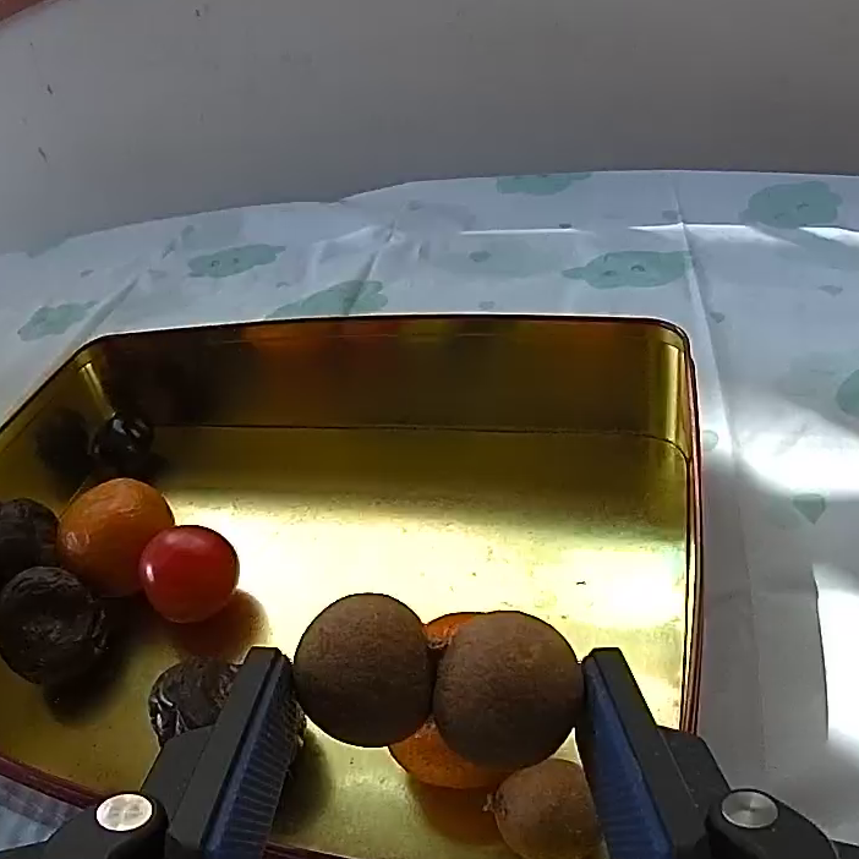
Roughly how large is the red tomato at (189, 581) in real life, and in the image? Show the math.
Physical size ≈ 3.0 cm
Opposite edges: (189, 525), (189, 625)
Apparent size = 625 − 525 = 100 px
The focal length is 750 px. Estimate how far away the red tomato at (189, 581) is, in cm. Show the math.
Depth = focal length × physical size ÷ apparent size = 750 × 3.0 ÷ 100 = 22.5 cm
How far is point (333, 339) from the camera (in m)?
0.259
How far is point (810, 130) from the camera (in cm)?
49.1
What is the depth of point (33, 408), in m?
0.261
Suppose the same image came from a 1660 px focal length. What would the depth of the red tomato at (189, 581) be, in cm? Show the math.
Depth = focal length × physical size ÷ apparent size = 1660 × 3.0 ÷ 100 = 49.8 cm
